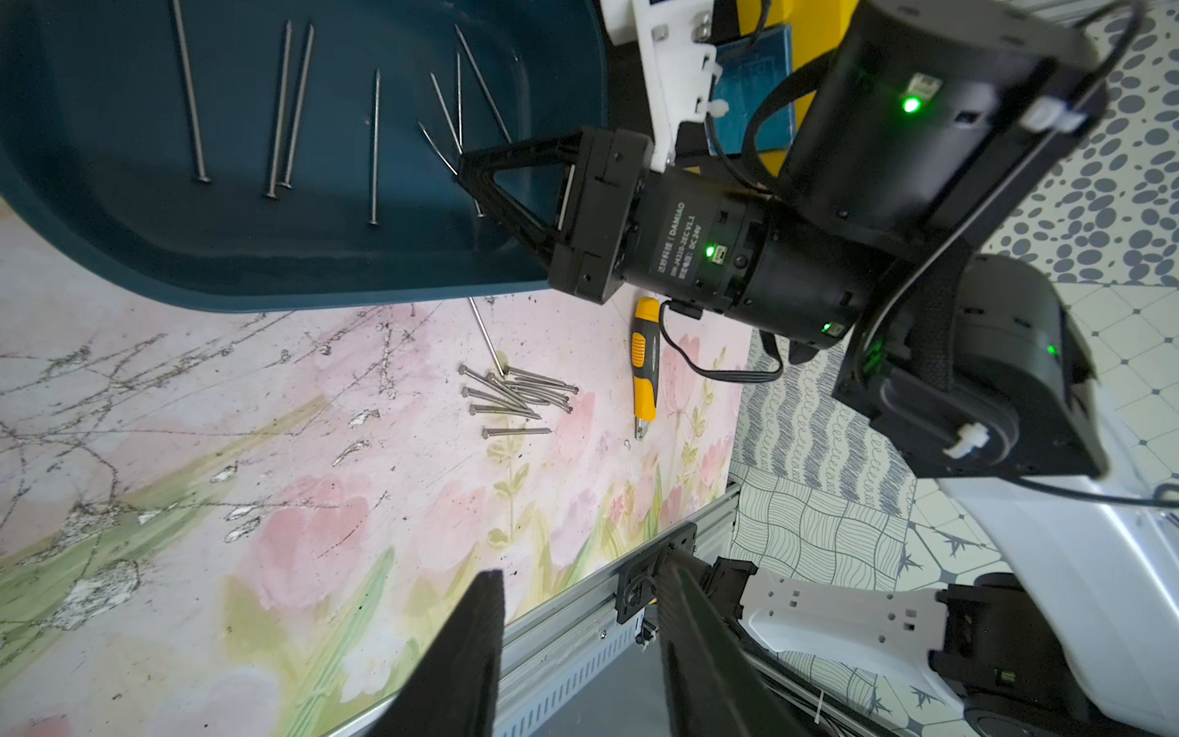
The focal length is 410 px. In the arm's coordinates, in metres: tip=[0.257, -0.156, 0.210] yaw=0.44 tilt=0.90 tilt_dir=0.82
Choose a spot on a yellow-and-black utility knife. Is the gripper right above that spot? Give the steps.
Yellow-and-black utility knife: at (645, 326)
Going straight down, the gripper lands at: (304, 417)
Error right in the image ≈ 0.301 m
Error up in the image ≈ 0.023 m
Image right, in the arm's axes = (cos(yaw), sin(yaw)) = (cos(0.44), sin(0.44)) = (0.905, 0.426)
Image up, in the arm's axes = (-sin(yaw), cos(yaw)) = (-0.426, 0.905)
Move = error right × image right + error up × image up = 0.301 × (0.905, 0.426) + 0.023 × (-0.426, 0.905) = (0.263, 0.149) m
New position = tip + move = (0.257, -0.156) + (0.263, 0.149) = (0.520, -0.007) m
Length of the move = √(0.263² + 0.149²) = 0.302 m
Lined up (within 0.02 m)? 0.302 ≥ 0.02, so no
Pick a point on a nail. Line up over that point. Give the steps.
Nail: at (182, 39)
Going straight down, the gripper lands at: (304, 417)
Error right in the image ≈ -0.030 m
Error up in the image ≈ 0.155 m
Image right, in the arm's axes = (cos(yaw), sin(yaw)) = (cos(0.44), sin(0.44)) = (0.905, 0.426)
Image up, in the arm's axes = (-sin(yaw), cos(yaw)) = (-0.426, 0.905)
Move = error right × image right + error up × image up = -0.030 × (0.905, 0.426) + 0.155 × (-0.426, 0.905) = (-0.093, 0.127) m
New position = tip + move = (0.257, -0.156) + (-0.093, 0.127) = (0.164, -0.029) m
Length of the move = √((-0.093)² + 0.127²) = 0.157 m
Already lined up (within 0.02 m)? 0.157 ≥ 0.02, so no
